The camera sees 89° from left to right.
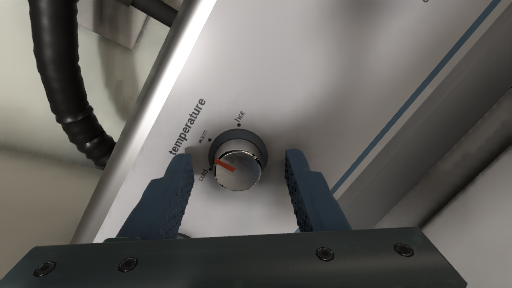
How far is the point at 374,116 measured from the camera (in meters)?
0.165

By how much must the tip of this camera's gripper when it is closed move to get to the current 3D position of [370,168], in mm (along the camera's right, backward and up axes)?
(90, -19, -4)

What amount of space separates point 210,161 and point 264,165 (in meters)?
0.035

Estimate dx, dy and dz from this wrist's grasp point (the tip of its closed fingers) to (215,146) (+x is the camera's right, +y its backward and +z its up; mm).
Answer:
(-14, 2, 12)

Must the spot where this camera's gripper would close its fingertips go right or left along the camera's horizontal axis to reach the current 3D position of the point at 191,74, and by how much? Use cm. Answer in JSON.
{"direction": "left", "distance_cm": 2.6}

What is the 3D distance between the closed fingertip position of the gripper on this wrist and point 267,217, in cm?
5.4

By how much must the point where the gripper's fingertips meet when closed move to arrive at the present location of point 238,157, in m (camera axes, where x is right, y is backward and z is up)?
(0.001, 0.016, 0.006)

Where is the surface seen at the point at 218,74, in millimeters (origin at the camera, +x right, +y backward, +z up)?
(-22, -150, 40)

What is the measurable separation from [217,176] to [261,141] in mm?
35

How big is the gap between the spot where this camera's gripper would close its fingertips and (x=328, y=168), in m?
0.062

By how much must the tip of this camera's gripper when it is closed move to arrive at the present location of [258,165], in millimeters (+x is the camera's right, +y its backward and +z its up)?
(12, 13, 1)

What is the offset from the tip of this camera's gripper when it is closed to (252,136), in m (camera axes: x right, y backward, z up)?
(0.008, 0.002, 0.018)

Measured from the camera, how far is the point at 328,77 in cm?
15.4

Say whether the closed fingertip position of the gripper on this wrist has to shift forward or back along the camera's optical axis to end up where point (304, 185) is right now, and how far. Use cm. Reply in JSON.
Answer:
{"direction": "back", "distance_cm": 4.1}

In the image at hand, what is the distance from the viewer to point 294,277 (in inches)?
2.43

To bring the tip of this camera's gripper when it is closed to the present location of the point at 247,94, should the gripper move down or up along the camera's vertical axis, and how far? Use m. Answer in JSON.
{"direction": "up", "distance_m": 0.043}

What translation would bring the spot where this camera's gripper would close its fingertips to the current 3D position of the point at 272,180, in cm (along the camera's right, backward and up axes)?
(2.2, -1.7, -1.2)

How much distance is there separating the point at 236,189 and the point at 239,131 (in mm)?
35

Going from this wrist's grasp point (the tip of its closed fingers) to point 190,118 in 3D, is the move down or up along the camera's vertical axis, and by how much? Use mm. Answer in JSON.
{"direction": "up", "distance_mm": 29}

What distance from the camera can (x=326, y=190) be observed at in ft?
0.384
